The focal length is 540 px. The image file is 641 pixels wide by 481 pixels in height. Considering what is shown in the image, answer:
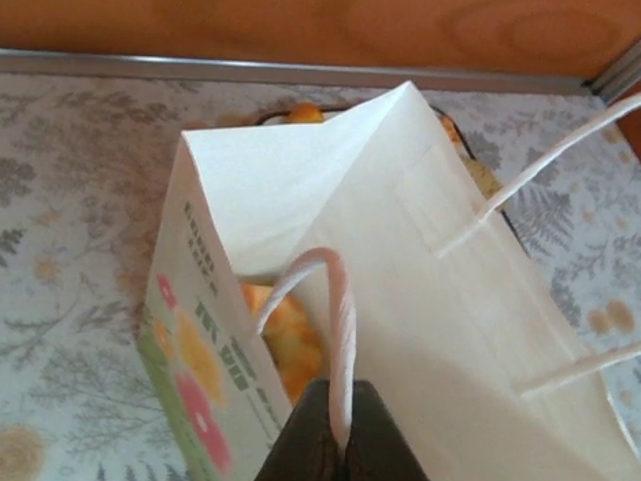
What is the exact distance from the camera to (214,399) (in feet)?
0.871

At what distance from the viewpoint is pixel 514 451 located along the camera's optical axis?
24.5 cm

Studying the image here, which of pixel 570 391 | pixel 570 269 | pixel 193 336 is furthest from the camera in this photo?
pixel 570 269

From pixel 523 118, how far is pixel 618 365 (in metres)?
0.335

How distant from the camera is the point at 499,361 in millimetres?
246

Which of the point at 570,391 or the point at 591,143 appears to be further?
the point at 591,143

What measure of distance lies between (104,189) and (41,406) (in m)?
0.175

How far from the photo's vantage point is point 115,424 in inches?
14.77

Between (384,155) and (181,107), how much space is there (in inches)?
12.63

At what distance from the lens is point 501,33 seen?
0.692 metres

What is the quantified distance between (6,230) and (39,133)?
0.094 m

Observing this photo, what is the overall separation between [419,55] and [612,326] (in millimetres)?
402

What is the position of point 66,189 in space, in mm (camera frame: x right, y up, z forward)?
(-207, 41, 436)

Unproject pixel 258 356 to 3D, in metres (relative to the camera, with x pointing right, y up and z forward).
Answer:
(-0.022, -0.041, 0.189)

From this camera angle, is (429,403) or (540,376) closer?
(540,376)

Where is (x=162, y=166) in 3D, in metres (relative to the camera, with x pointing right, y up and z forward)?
(-0.141, 0.066, 0.478)

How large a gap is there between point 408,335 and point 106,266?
25.5 centimetres

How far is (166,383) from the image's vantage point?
0.352 m

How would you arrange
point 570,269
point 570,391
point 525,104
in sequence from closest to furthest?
point 570,391 < point 570,269 < point 525,104

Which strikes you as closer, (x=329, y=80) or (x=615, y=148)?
(x=329, y=80)

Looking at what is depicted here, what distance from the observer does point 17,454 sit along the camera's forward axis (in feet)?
1.137

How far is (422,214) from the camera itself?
0.833 feet

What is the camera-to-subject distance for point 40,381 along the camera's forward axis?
36.9 cm
